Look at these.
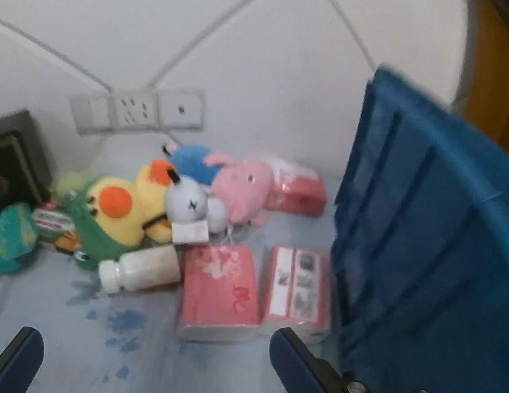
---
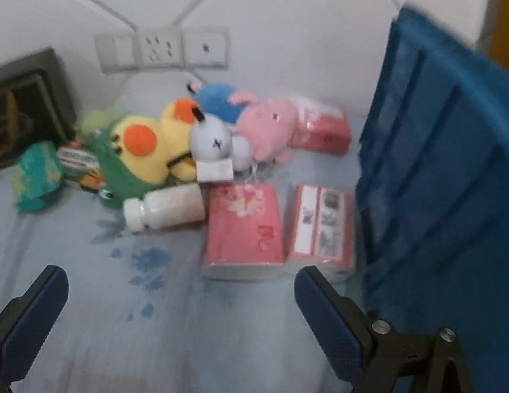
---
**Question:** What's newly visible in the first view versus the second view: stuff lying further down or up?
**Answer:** up

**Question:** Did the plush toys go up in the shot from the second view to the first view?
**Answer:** no

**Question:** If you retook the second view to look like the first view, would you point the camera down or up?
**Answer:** up

